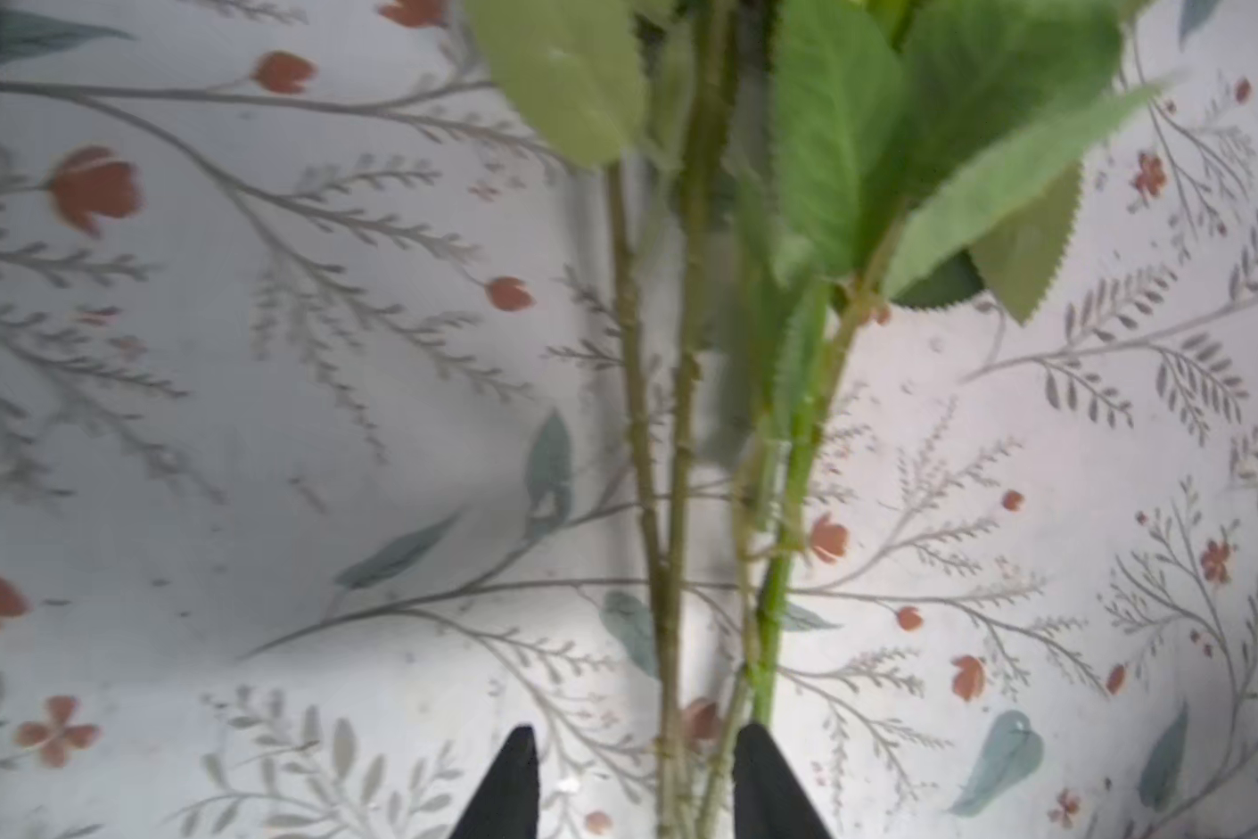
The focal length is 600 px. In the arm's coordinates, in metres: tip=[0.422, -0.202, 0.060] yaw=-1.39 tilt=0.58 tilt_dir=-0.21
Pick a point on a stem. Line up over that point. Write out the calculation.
Stem: at (696, 207)
Going straight down, the gripper lands at: (581, 670)
Gap right in the image: about 0.024 m
Gap up in the image: about 0.097 m
Image right, in the arm's axes = (cos(yaw), sin(yaw)) = (cos(-1.39), sin(-1.39)) = (0.180, -0.984)
Image up, in the arm's axes = (-sin(yaw), cos(yaw)) = (0.984, 0.180)
Move = gap right * image right + gap up * image up = 0.024 * (0.180, -0.984) + 0.097 * (0.984, 0.180) = (0.100, -0.006) m
Goal = tip + move = (0.422, -0.202) + (0.100, -0.006) = (0.522, -0.208) m
Length of the move = sqrt(0.100^2 + (-0.006)^2) = 0.100 m
Lined up already (within 0.02 m)? 0.100 >= 0.02, so no
